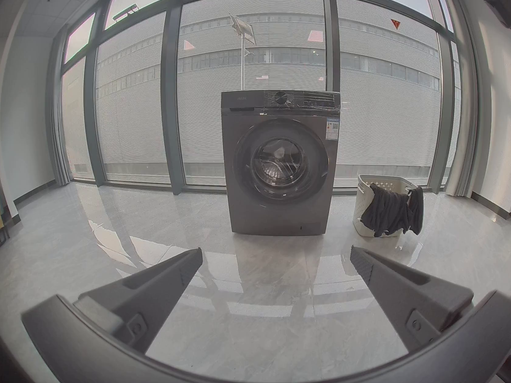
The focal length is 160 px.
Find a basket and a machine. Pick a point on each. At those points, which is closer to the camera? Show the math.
Basket: pixel (394, 184), depth ≈ 96.8 cm
Machine: pixel (280, 137), depth ≈ 75.9 cm
Depths: 75.9 < 96.8
Closer to the camera: machine
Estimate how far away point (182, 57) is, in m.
1.194
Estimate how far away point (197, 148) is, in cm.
145.9
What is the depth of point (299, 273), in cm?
68.0
